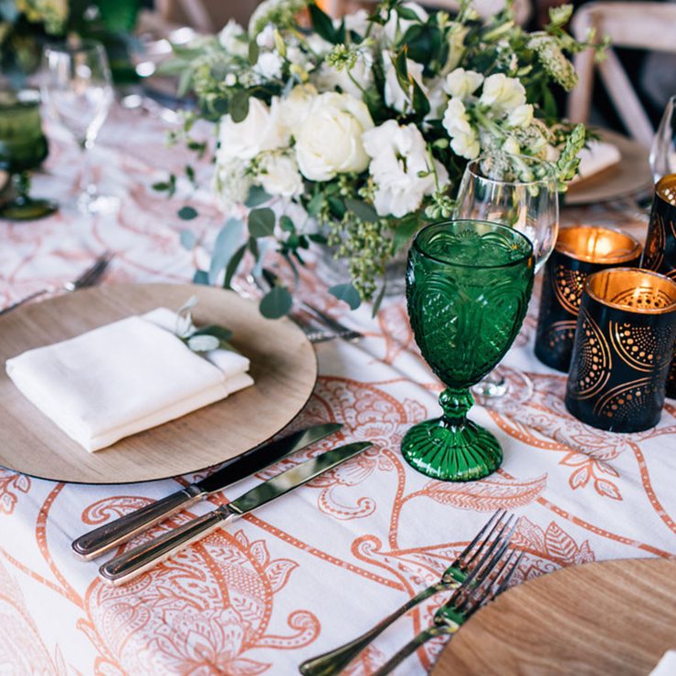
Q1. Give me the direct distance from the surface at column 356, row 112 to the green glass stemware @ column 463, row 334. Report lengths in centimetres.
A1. approx. 25.0 cm

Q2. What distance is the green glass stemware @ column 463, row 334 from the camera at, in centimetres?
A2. approx. 93.9 cm

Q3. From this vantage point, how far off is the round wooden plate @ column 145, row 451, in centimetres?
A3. approx. 99.0 cm

